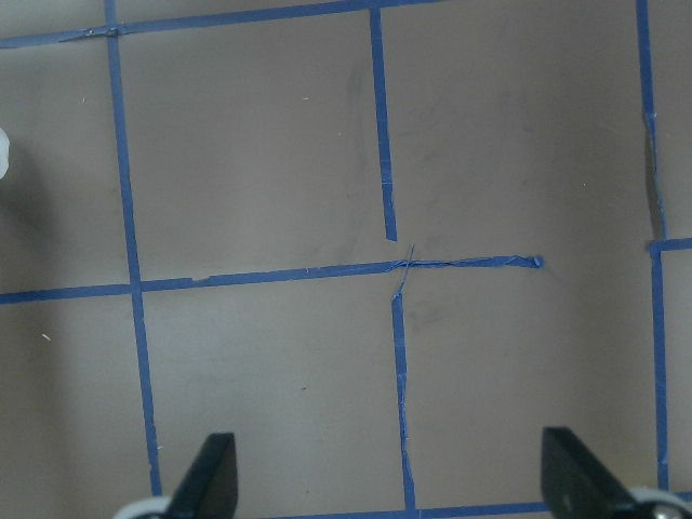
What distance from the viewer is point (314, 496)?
1.603 feet

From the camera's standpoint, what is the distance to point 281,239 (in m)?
0.472

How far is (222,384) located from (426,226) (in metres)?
0.246

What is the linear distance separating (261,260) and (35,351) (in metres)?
0.241

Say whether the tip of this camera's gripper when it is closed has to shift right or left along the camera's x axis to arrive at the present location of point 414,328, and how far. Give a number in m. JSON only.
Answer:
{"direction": "right", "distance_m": 0.051}

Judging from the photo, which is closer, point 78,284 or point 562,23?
point 562,23

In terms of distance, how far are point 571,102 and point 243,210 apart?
1.033 ft

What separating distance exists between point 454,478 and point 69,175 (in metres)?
0.467

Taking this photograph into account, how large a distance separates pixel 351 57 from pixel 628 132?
0.851 feet

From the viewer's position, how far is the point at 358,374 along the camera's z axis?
1.569 ft

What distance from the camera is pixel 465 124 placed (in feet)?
1.502

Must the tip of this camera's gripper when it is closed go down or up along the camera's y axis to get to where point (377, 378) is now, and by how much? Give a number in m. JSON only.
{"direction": "down", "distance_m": 0.054}

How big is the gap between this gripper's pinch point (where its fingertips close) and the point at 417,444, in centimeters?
34.6

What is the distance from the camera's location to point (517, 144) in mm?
457

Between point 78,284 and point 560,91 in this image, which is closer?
point 560,91

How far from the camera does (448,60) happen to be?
454 millimetres

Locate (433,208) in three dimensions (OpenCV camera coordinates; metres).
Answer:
(0.079, -0.049, 0.464)

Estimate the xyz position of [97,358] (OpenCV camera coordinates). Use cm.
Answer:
(-24.2, 9.4, 48.6)

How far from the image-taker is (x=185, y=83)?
46.5 centimetres

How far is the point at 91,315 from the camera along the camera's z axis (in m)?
0.483

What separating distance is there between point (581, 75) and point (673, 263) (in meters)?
0.191

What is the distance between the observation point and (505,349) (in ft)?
1.546

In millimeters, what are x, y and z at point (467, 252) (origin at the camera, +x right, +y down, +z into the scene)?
(111, -8, 466)

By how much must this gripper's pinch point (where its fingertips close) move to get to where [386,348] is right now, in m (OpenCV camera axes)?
(0.025, 0.025, 0.315)
